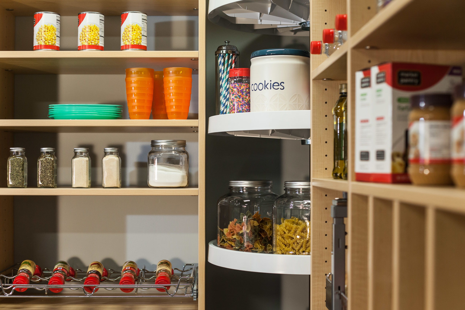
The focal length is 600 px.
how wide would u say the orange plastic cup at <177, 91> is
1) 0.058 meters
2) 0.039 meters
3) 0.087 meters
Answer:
3) 0.087 meters
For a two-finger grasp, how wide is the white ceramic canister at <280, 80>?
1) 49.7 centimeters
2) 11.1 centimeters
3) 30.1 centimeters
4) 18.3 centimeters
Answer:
4) 18.3 centimeters
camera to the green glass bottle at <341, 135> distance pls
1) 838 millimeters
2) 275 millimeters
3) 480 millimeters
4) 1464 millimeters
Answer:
4) 1464 millimeters
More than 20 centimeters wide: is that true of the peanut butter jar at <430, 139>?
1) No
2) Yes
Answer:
1) No
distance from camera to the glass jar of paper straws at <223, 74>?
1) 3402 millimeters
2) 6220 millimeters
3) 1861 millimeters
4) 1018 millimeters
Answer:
3) 1861 millimeters
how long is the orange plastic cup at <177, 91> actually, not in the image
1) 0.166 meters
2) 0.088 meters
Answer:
1) 0.166 meters
